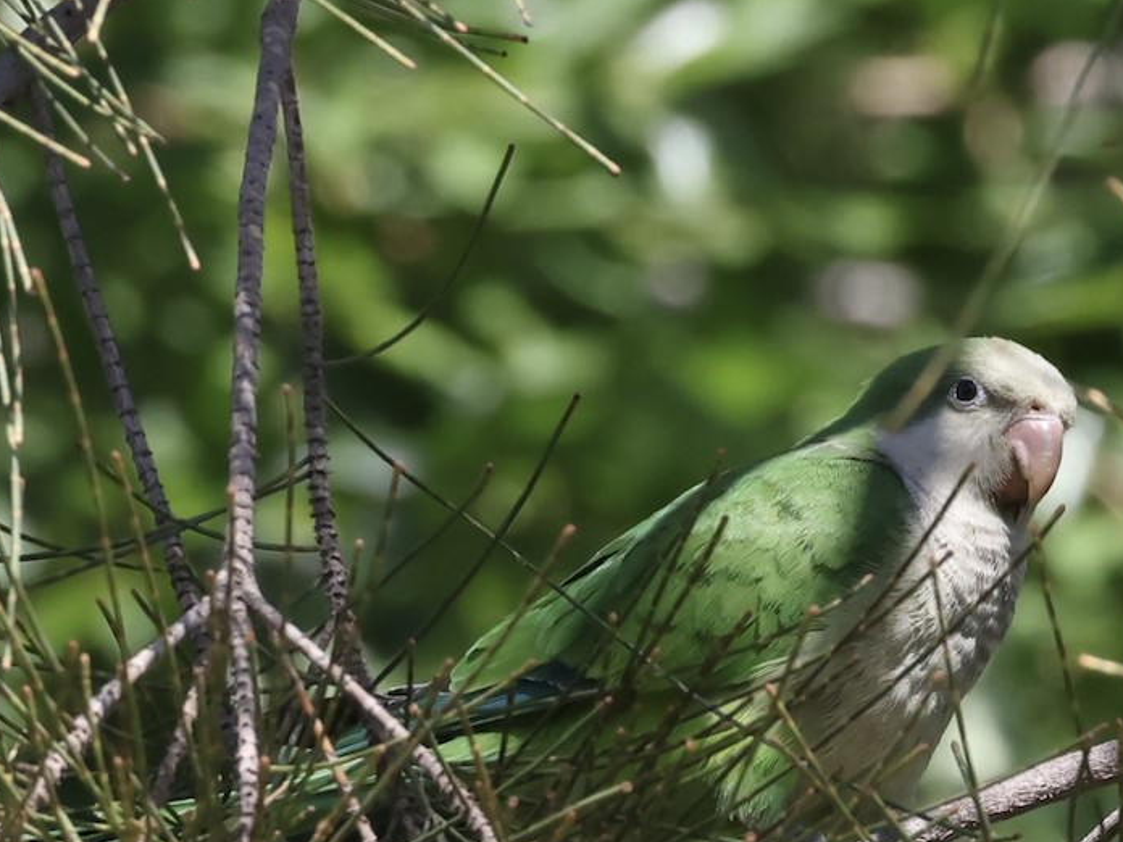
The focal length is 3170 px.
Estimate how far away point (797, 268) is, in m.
0.988
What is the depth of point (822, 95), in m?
1.014
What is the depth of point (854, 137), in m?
1.030
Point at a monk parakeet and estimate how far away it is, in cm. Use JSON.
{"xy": [784, 605], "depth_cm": 78.9}
